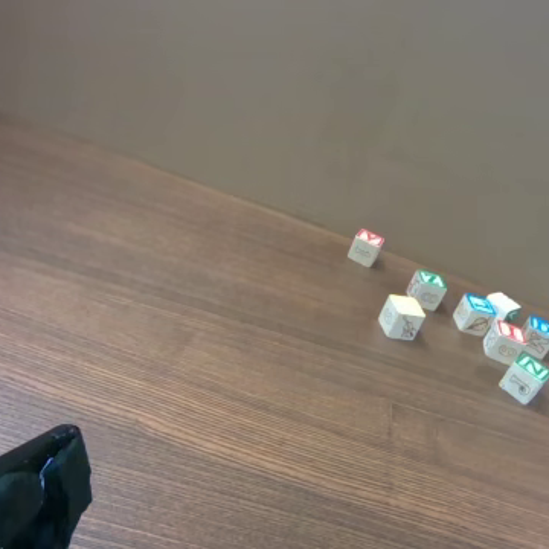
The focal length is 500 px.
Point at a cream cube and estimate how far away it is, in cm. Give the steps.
Location: (529, 374)
Endpoints: (512, 396), (537, 361)
Size in pixels = sqrt((537 - 512)^2 + (396 - 361)^2) = 43 px
True size: about 3.9 cm
Depth = focal length * true size / size in pixels = 500 * 3.9 / 43 = 45.3 cm
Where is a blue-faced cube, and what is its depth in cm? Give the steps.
Location: (475, 313)
Endpoints: (457, 305), (490, 324)
Size in pixels = sqrt((490 - 457)^2 + (324 - 305)^2) = 38 px
True size: about 3.9 cm
Depth = focal length * true size / size in pixels = 500 * 3.9 / 38 = 51.3 cm
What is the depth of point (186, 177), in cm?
61.2
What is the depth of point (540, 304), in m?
0.66
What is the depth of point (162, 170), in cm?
60.9
